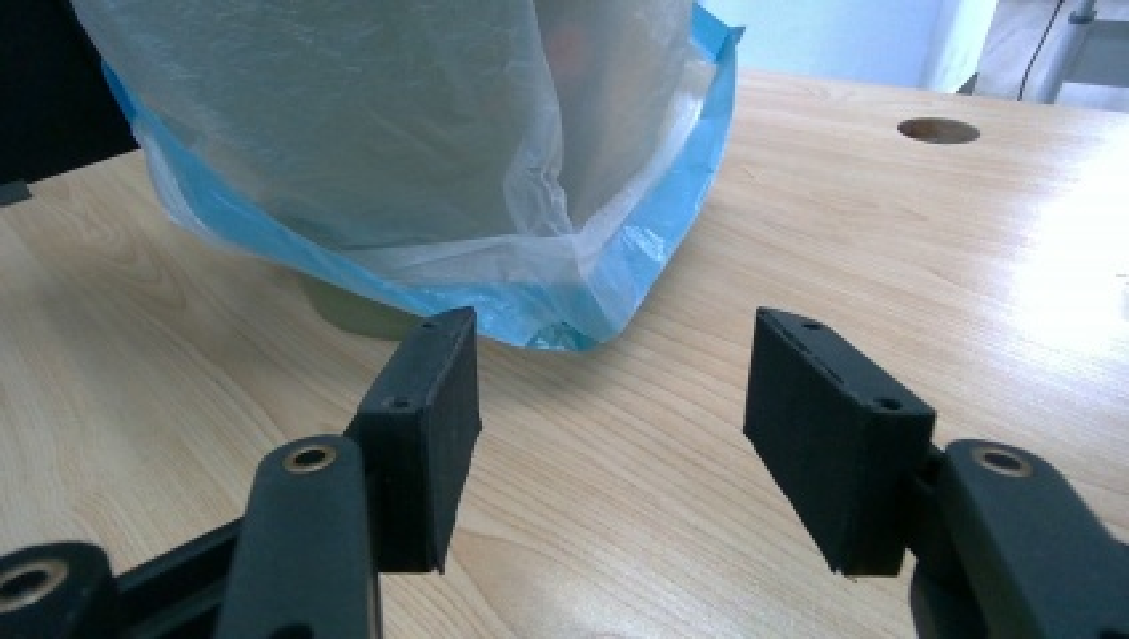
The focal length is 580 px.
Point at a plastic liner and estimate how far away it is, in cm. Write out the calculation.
Pixel: (640, 254)
Edge pixels: (150, 175), (714, 175)
Size in pixels = 714 - 150 = 564 px
Actual size ≈ 23.9 cm
Depth = focal length · actual size / size in pixels = 580 · 23.9 / 564 = 24.6 cm
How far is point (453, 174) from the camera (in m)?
0.196
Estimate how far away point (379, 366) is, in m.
0.251
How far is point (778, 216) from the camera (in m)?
0.322
